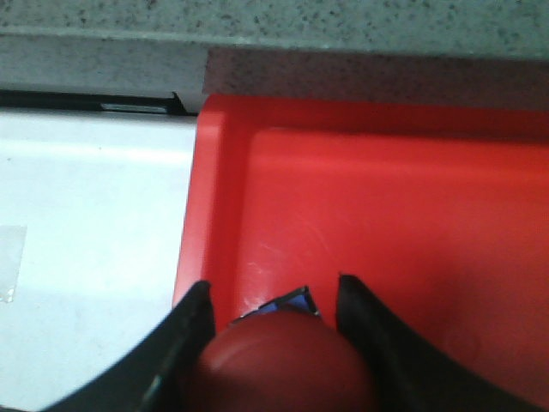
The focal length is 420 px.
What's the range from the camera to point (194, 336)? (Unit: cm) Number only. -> 8.8
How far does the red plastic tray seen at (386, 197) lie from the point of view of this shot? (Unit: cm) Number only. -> 22.6
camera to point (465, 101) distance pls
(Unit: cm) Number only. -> 17.4
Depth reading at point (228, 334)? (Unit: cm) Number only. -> 8.3
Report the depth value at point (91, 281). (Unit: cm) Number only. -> 22.1
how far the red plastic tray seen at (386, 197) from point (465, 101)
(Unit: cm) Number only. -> 6.7
